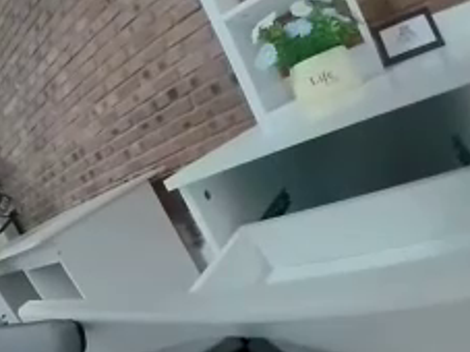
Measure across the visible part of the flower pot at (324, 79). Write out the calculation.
Actual span ≈ 11.4 cm
Edge pixels: (295, 97), (354, 67)
Span in the image = sqrt((354 - 295)^2 + (97 - 67)^2) = 66 px
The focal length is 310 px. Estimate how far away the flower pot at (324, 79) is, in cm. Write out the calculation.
Distance from the camera = focal length * actual span / span in the image = 310 * 11.4 / 66 = 53.5 cm
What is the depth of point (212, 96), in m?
1.082
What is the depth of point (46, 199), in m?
1.724
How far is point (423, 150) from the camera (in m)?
0.574
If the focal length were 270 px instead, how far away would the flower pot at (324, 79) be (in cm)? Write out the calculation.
Distance from the camera = focal length * actual span / span in the image = 270 * 11.4 / 66 = 46.6 cm
